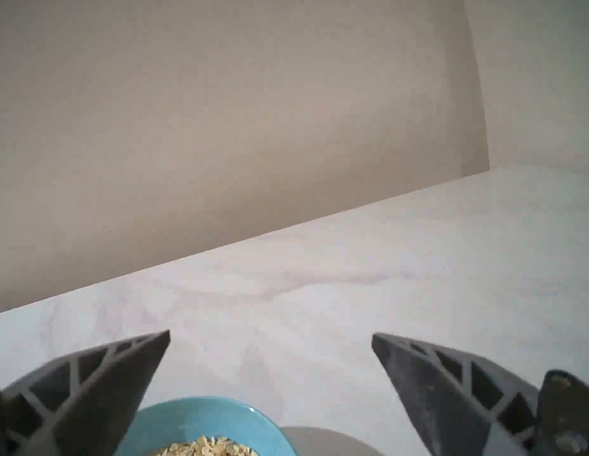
Distance of the spot at pixel <120, 131> from the lens, in centimetres?
Answer: Approx. 78.3 centimeters
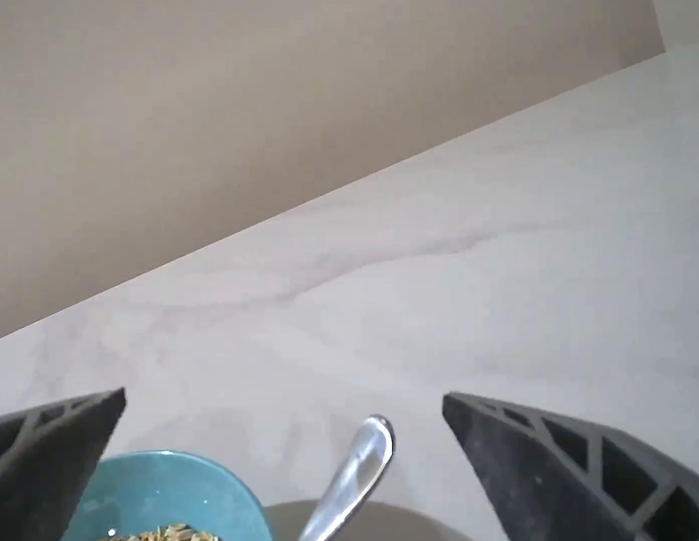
Distance of the spot at pixel <547, 243> from the lens, in centimetres?
Answer: Approx. 35.3 centimeters
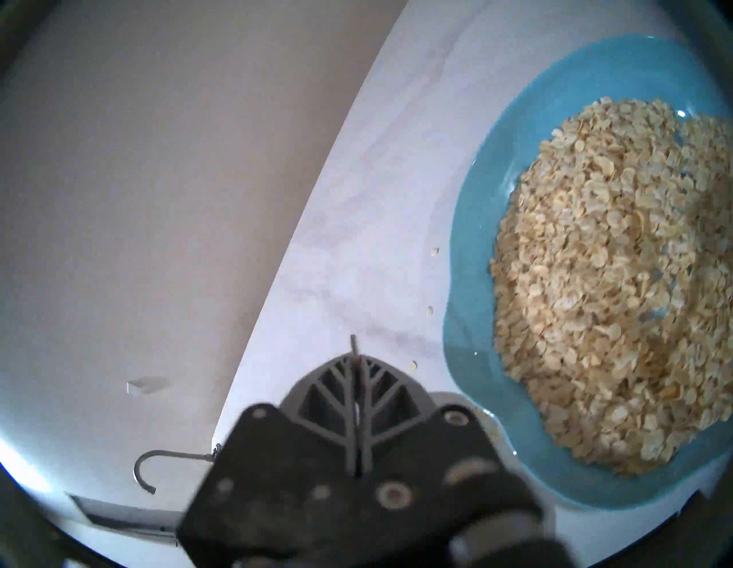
Distance of the spot at pixel <211, 270> from the lens, in centimetres?
Answer: Approx. 90.4 centimeters
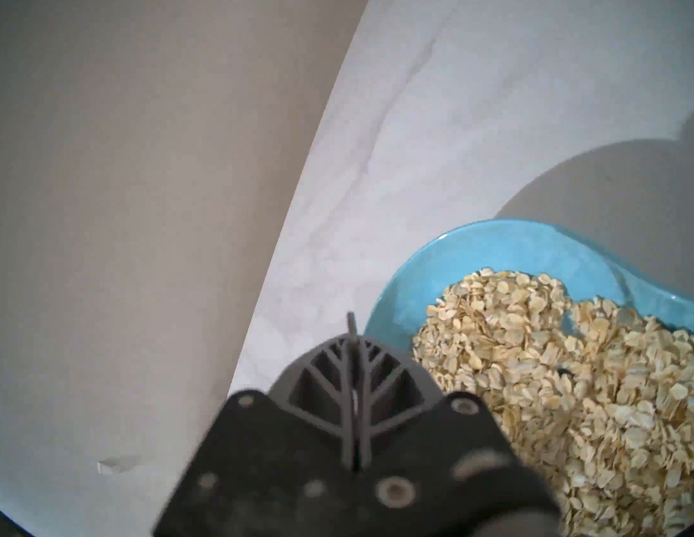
Distance of the spot at pixel <439, 351> from the lens, in centimetres?
Answer: Approx. 19.7 centimeters
